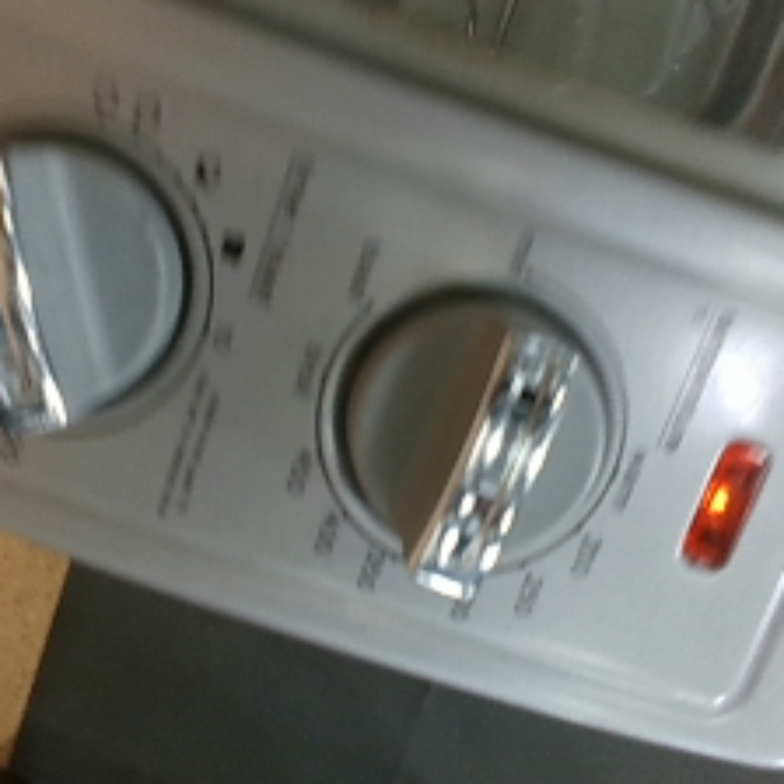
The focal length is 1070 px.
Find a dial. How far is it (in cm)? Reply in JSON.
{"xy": [481, 421], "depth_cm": 12.8}
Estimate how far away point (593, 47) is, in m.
0.150
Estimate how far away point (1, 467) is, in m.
0.155
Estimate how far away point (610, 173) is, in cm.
14.4
